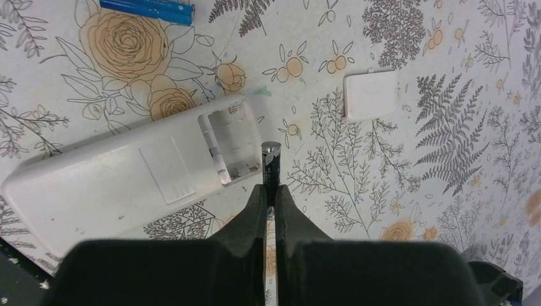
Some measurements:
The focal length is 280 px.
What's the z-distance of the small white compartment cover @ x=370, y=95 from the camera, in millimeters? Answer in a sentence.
The camera sees the small white compartment cover @ x=370, y=95 at a depth of 209 millimeters.
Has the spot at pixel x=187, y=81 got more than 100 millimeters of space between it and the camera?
Yes
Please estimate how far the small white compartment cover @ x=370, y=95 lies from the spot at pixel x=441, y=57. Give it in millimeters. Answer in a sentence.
The small white compartment cover @ x=370, y=95 and the spot at pixel x=441, y=57 sit about 82 millimeters from each other.
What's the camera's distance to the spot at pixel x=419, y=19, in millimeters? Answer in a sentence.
The spot at pixel x=419, y=19 is at a depth of 211 millimeters.
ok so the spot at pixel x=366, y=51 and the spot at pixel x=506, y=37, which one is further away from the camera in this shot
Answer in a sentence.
Between the spot at pixel x=366, y=51 and the spot at pixel x=506, y=37, the one lying at greater depth is the spot at pixel x=506, y=37.
